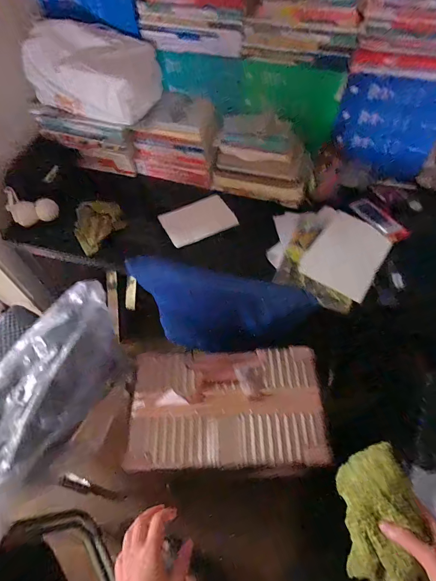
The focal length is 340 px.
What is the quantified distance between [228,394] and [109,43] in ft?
3.281

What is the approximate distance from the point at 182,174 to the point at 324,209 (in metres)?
0.477

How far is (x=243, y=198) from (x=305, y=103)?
12.76 inches

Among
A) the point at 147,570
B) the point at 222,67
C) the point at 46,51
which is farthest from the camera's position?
the point at 222,67

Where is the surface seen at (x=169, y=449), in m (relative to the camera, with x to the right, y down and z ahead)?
(-0.107, 0.349, 0.741)

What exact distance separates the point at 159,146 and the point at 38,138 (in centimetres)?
37.6

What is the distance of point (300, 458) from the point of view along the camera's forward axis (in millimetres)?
728

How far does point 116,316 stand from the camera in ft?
5.238

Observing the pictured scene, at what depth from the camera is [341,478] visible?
43.7cm

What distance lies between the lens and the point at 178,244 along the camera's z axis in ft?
3.412

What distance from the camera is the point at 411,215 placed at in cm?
105.6

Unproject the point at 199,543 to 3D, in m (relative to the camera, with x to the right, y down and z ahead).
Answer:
(-0.060, 0.810, 1.082)

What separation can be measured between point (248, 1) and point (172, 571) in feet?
3.848

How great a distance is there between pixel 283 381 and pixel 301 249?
392 mm

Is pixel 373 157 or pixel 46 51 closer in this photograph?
pixel 46 51

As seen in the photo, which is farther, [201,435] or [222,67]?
[222,67]

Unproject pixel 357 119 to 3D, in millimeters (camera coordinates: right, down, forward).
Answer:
(410, -502, 992)

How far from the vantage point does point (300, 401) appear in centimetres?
78.9

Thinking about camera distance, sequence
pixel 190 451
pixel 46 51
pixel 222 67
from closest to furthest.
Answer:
pixel 190 451
pixel 46 51
pixel 222 67

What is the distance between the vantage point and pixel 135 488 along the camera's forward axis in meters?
1.428

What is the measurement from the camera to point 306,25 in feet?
2.834

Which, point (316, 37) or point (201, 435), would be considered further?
point (316, 37)

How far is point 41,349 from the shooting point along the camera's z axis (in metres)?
0.660
